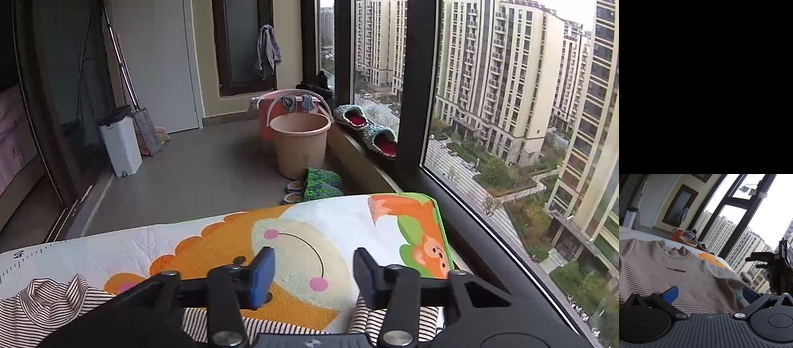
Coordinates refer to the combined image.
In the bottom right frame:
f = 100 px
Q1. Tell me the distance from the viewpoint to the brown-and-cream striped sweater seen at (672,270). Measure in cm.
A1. 24.1 cm

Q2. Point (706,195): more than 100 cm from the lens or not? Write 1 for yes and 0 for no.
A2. 1

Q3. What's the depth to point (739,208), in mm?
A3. 1300 mm

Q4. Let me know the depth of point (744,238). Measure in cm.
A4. 115.7 cm

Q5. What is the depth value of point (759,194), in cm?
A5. 92.9 cm

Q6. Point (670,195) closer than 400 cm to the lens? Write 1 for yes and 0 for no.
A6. 1

